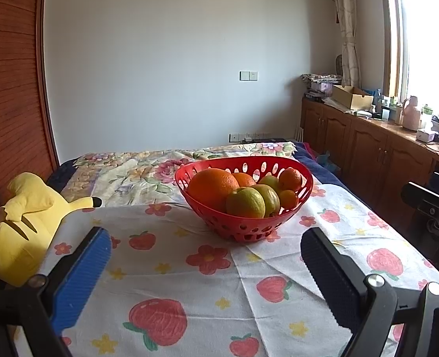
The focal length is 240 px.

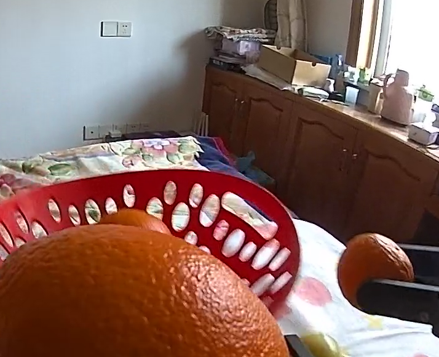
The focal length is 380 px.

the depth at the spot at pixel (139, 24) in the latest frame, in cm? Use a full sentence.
The estimated depth of the spot at pixel (139, 24) in the latest frame from the camera is 197.3 centimetres.
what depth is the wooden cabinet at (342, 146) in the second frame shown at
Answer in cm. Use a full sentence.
The z-distance from the camera to the wooden cabinet at (342, 146) in the second frame shown is 154.1 centimetres.
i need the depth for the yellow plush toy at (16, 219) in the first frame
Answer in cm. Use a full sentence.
The estimated depth of the yellow plush toy at (16, 219) in the first frame from the camera is 46.4 centimetres.
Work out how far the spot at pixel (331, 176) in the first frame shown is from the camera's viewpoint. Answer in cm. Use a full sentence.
Measured from the camera, the spot at pixel (331, 176) in the first frame shown is 123.7 centimetres away.
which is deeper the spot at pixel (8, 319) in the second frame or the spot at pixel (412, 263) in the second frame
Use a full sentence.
Between the spot at pixel (412, 263) in the second frame and the spot at pixel (8, 319) in the second frame, the one that lies farther from the camera is the spot at pixel (412, 263) in the second frame.
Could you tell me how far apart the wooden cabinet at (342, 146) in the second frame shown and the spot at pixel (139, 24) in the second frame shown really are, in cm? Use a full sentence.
The distance separating the wooden cabinet at (342, 146) in the second frame shown and the spot at pixel (139, 24) in the second frame shown is roughly 125.9 centimetres.
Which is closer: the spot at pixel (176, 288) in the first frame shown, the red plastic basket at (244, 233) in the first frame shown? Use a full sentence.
Comparing how far the spot at pixel (176, 288) in the first frame shown and the red plastic basket at (244, 233) in the first frame shown are from the camera, the nearer is the spot at pixel (176, 288) in the first frame shown.
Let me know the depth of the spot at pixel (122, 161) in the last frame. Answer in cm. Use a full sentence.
The z-distance from the camera to the spot at pixel (122, 161) in the last frame is 127.1 centimetres.
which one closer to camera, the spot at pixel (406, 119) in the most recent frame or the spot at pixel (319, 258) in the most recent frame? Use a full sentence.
Between the spot at pixel (406, 119) in the most recent frame and the spot at pixel (319, 258) in the most recent frame, the one that comes first in depth is the spot at pixel (319, 258) in the most recent frame.
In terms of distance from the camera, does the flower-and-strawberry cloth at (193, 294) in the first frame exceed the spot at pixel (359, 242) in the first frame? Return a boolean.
False
